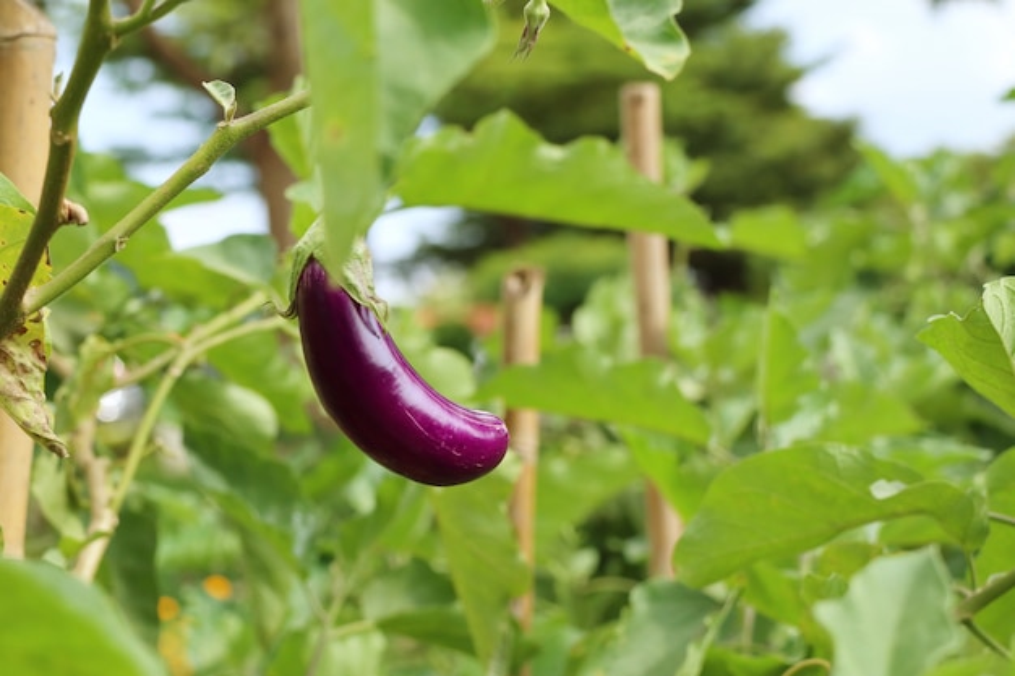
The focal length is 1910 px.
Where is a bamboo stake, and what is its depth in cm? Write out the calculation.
Location: (650, 292)
Edges: (641, 83), (660, 574)
Size in pixels = √((660 - 641)² + (574 - 83)²) = 491 px
Real size ≈ 47.4 cm
Depth = focal length × real size / size in pixels = 1910 × 47.4 / 491 = 184.4 cm
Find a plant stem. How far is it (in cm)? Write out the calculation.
Location: (156, 205)
Edges: (0, 331), (305, 91)
Size in pixels = √((305 - 0)² + (331 - 91)²) = 388 px
Real size ≈ 16.0 cm
Depth = focal length × real size / size in pixels = 1910 × 16.0 / 388 = 78.8 cm
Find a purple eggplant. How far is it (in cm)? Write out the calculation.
Location: (388, 393)
Edges: (295, 292), (472, 479)
Size in pixels = √((472 - 295)² + (479 - 292)²) = 257 px
Real size ≈ 10.9 cm
Depth = focal length × real size / size in pixels = 1910 × 10.9 / 257 = 81.0 cm
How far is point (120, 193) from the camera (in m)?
1.301
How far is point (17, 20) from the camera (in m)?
0.999
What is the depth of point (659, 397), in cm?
139.4
